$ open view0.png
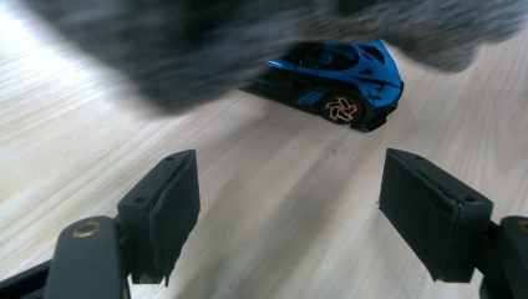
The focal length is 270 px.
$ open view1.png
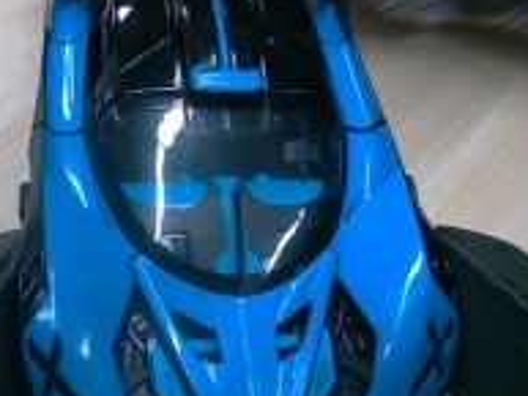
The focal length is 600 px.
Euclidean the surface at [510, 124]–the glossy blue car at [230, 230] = 10.3 centimeters.
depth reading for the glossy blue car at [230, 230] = 8.3 centimeters.
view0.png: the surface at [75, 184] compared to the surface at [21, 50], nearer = The surface at [75, 184].
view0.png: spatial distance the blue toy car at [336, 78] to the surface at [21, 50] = 18.4 centimeters.
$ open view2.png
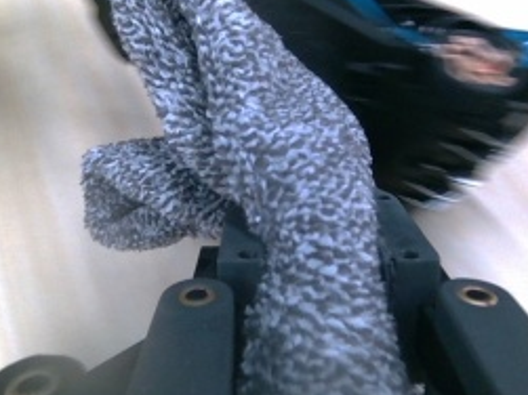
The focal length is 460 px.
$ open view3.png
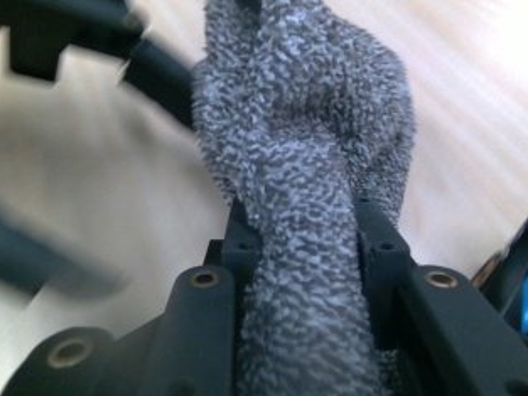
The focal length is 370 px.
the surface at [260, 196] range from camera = 8.5 centimeters.
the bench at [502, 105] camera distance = 16.8 centimeters.
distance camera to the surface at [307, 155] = 8.7 centimeters.
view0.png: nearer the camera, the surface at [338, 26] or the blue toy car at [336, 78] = The surface at [338, 26].
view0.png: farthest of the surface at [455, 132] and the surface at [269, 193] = The surface at [455, 132].
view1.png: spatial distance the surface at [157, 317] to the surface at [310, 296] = 2.1 centimeters.
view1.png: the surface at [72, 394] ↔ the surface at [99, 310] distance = 1.1 centimeters.
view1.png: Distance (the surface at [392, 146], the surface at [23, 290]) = 6.1 centimeters.
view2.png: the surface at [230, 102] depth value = 9.2 centimeters.
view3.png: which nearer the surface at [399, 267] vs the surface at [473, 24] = The surface at [399, 267].
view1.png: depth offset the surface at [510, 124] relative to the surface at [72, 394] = 8.8 centimeters.
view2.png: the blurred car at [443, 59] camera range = 10.6 centimeters.
